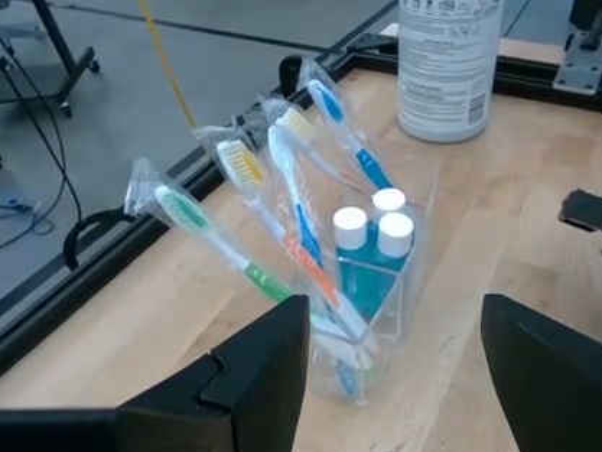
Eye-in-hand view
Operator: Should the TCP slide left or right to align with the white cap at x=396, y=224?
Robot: Right.
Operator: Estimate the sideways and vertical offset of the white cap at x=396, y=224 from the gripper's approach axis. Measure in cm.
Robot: Right 1.8 cm; down 4.3 cm.
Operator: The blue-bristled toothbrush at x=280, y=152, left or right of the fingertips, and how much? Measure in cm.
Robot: Left 5.6 cm.
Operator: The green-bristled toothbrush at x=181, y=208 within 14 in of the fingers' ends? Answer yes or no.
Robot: Yes.
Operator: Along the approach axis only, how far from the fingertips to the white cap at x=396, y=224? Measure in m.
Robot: Roughly 0.181 m.
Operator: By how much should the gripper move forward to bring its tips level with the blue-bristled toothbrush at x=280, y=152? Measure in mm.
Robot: Roughly 203 mm.
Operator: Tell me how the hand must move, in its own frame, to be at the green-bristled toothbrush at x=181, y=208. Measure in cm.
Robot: Left 10.3 cm; down 2.1 cm; forward 14.6 cm.
